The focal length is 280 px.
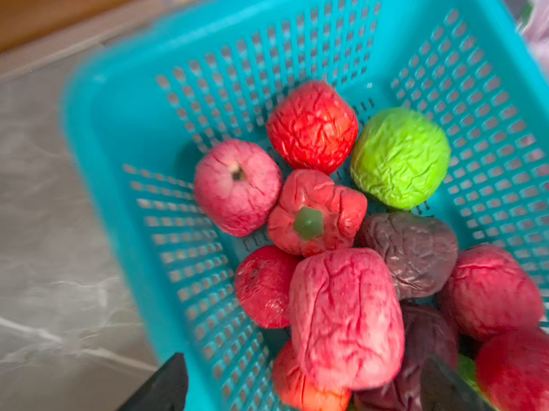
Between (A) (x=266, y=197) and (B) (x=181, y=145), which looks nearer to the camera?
(A) (x=266, y=197)

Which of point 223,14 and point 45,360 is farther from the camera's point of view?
point 45,360

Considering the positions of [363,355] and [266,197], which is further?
[266,197]

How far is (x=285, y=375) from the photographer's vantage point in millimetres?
189

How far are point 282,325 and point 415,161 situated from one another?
0.14 m

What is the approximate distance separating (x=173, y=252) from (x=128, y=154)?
61mm

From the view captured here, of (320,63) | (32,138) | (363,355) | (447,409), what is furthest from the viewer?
(32,138)

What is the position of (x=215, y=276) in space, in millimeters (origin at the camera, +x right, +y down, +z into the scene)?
(-40, 47, 202)

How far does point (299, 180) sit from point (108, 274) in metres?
0.18

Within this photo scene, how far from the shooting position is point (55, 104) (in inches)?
10.58

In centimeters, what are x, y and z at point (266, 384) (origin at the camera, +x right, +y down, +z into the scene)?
(-0.4, 11.8, 19.4)

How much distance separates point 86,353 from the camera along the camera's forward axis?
0.24 m

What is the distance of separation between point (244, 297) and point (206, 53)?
0.15 meters

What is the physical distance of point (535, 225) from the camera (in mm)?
184

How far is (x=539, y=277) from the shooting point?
192mm

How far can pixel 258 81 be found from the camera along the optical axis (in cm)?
21.1

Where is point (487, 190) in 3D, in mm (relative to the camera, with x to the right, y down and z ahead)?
(179, -12, 213)

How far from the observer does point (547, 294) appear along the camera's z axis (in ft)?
0.63

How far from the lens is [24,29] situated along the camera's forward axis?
0.952 feet

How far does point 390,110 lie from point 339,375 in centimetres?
17.1

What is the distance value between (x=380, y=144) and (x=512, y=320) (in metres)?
0.14

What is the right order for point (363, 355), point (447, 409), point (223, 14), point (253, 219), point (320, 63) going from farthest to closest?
point (320, 63)
point (253, 219)
point (223, 14)
point (363, 355)
point (447, 409)

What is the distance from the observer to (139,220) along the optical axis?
157 mm
